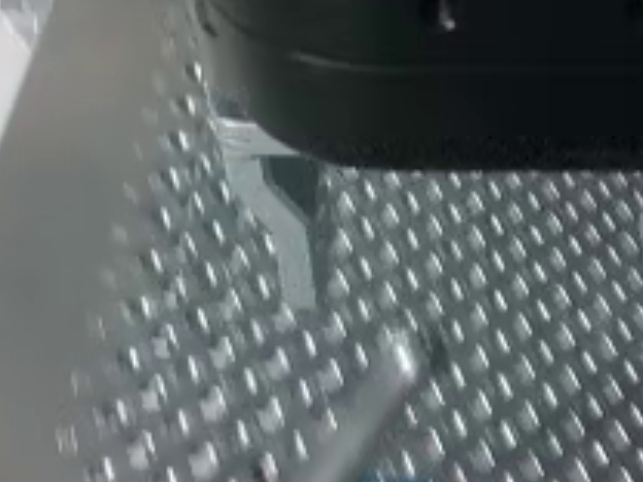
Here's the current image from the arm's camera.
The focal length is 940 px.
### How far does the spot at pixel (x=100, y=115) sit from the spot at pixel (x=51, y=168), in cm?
About 3.4 cm apart.

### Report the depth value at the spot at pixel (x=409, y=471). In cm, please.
Roughly 33.6 cm.

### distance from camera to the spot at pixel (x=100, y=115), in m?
It's 0.389 m away.

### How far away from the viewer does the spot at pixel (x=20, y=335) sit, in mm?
The spot at pixel (x=20, y=335) sits about 327 mm away.

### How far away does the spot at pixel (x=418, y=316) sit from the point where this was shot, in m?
Its depth is about 0.375 m.

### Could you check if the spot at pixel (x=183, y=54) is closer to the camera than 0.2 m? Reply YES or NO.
NO

